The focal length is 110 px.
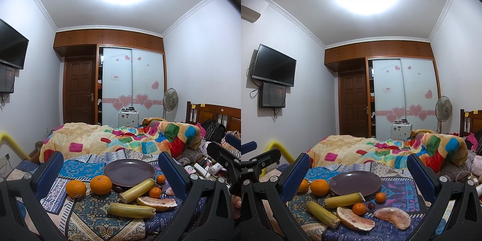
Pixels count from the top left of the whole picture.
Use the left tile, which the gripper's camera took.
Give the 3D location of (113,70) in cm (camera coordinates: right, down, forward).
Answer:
(-12.5, -102.0, 217.3)

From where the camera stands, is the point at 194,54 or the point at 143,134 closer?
the point at 143,134

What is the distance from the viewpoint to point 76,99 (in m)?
2.69

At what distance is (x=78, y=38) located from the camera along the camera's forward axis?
1865mm

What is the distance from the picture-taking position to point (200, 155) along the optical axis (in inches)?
30.45

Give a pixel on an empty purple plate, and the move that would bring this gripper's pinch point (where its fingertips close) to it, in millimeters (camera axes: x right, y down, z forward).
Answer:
(129,171), offset (48, 167, 287)

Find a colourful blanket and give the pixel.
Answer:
[120,142]

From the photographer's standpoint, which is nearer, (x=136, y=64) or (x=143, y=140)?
(x=143, y=140)

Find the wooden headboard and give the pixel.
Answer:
(231,118)

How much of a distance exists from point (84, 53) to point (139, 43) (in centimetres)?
135.3

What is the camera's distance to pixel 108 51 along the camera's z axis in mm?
2086

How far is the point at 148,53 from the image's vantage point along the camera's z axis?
86.31 inches

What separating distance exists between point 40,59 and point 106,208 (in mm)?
2225

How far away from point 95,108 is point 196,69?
6.494ft

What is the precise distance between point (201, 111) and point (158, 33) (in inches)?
82.14

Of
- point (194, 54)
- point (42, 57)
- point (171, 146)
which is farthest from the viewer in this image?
point (42, 57)

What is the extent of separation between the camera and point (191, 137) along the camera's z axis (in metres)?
0.72

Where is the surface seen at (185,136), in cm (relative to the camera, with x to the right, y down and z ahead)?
(48.0, 11.7, 73.6)

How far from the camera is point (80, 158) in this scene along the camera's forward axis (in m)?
0.58

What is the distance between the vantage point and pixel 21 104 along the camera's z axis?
42.52 inches
